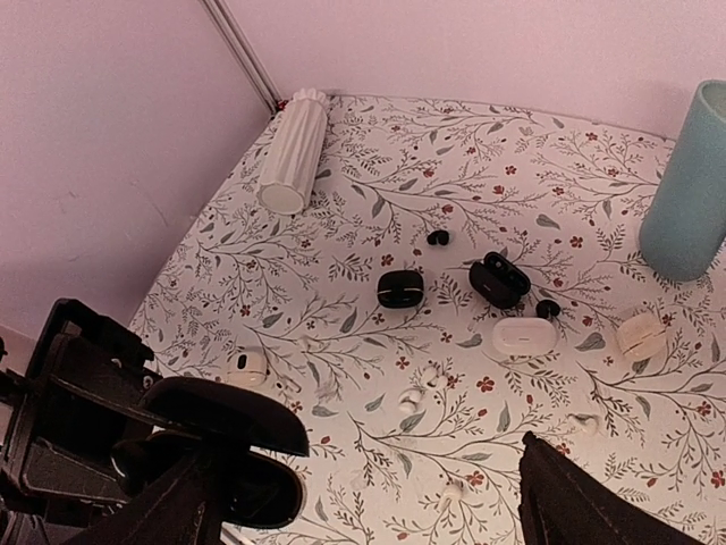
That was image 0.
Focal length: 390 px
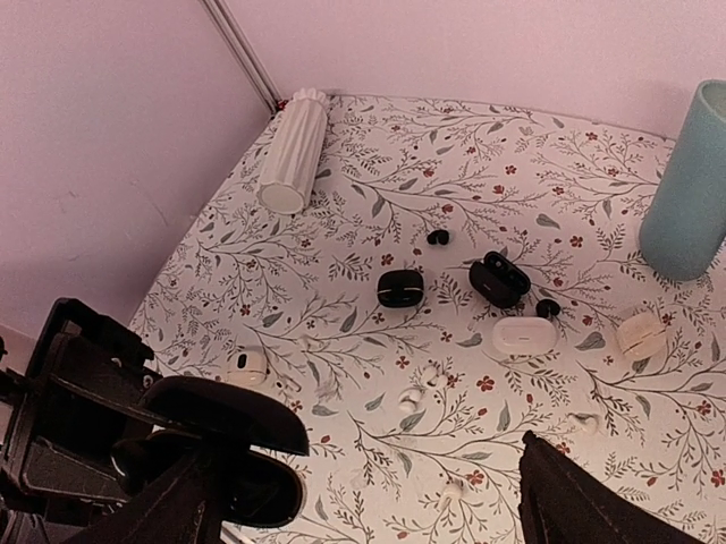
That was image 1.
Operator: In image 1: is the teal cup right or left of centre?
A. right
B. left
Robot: A. right
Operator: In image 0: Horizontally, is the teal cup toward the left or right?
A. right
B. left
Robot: A. right
